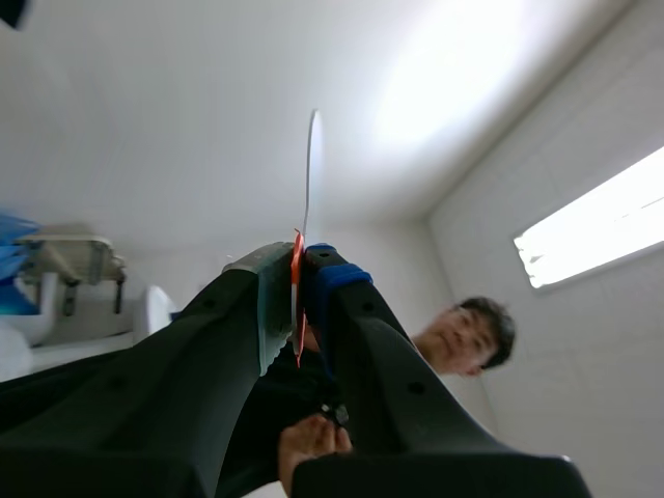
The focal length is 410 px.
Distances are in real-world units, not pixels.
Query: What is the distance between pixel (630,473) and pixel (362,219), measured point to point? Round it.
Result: 6 feet
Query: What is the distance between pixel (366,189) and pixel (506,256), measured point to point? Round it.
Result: 3 feet
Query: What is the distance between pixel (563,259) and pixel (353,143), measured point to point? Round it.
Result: 3 feet
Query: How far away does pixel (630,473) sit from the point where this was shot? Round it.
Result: 5 feet
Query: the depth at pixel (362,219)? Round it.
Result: 8 feet
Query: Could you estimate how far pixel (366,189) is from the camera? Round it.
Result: 7 feet
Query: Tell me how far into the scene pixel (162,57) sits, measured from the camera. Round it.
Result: 4 feet
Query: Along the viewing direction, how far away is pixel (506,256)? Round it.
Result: 7 feet
